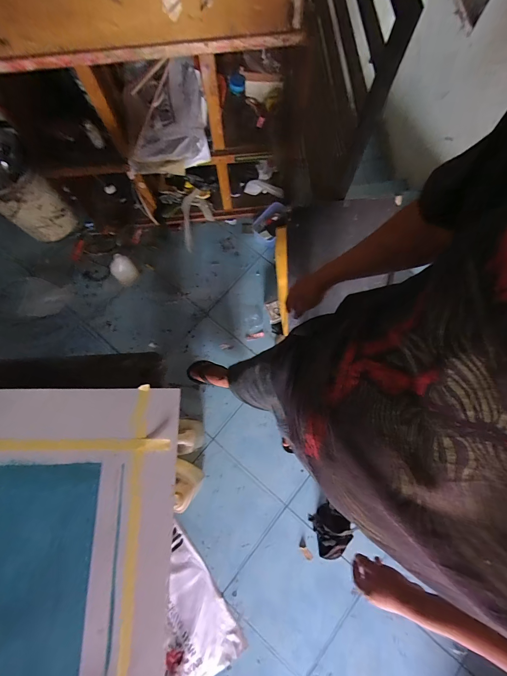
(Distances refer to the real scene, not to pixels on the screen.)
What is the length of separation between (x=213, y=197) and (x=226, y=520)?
4.670 feet

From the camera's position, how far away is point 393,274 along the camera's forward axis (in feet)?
1.52

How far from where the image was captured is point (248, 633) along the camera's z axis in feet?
3.64

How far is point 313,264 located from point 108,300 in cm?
93.9

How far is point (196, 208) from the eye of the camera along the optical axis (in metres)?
1.48

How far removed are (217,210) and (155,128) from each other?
446 millimetres

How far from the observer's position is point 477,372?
17.3 cm

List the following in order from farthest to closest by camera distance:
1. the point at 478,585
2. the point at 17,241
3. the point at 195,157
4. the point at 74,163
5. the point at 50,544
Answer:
the point at 17,241, the point at 74,163, the point at 195,157, the point at 50,544, the point at 478,585

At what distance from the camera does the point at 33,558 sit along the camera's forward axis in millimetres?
528

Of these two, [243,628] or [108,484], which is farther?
[243,628]

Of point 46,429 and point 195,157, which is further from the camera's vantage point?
point 195,157

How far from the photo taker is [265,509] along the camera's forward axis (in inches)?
47.79

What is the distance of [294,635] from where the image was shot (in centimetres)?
110.6

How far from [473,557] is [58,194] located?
166.0 centimetres

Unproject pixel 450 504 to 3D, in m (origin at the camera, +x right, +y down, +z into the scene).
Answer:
(0.131, 0.111, 0.202)

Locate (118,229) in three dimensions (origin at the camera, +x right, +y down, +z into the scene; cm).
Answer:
(-67.5, -54.4, 151.7)

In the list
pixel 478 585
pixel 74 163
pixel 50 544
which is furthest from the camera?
pixel 74 163

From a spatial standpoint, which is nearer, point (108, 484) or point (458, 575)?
point (458, 575)

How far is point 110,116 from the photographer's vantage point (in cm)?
99.8

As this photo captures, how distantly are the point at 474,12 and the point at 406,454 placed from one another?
2076 millimetres

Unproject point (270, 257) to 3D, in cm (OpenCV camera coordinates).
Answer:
(8.8, -41.0, 154.1)

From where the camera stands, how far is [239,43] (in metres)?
0.83

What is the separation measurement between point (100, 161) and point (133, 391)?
3.532 feet
